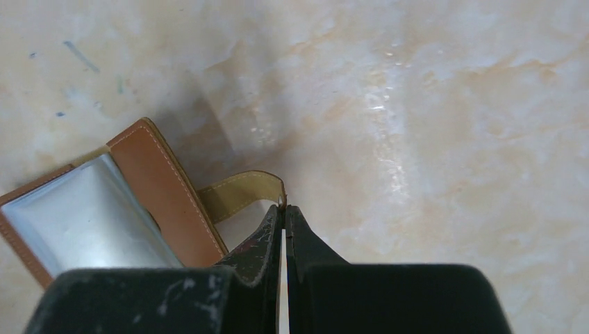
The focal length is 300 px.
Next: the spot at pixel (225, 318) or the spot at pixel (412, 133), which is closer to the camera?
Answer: Closer: the spot at pixel (225, 318)
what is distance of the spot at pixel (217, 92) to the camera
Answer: It's roughly 17.5 centimetres from the lens.
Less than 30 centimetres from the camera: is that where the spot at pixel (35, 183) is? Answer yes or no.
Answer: yes
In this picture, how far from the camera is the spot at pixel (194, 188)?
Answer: About 18.2 centimetres.
